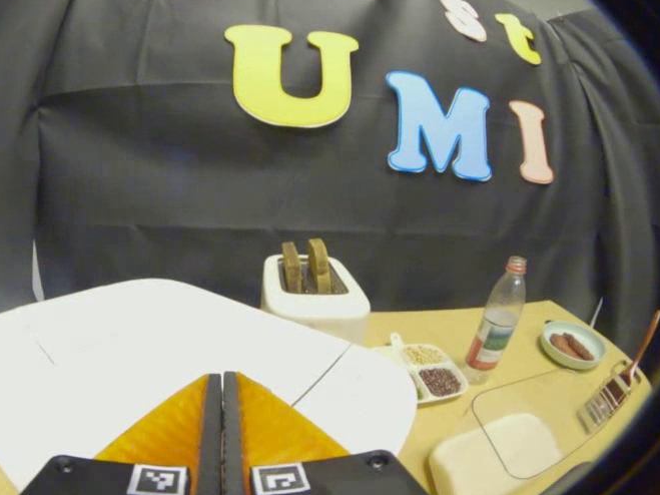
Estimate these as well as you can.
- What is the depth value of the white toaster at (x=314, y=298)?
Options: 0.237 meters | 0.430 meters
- 0.430 meters
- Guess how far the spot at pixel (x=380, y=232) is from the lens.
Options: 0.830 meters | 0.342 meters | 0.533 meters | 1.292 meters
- 0.830 meters
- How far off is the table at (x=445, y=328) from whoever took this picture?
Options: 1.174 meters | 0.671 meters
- 0.671 meters
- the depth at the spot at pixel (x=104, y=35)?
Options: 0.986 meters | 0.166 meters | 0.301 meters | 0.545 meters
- 0.545 meters
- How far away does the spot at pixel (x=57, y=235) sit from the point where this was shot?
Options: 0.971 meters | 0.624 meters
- 0.624 meters
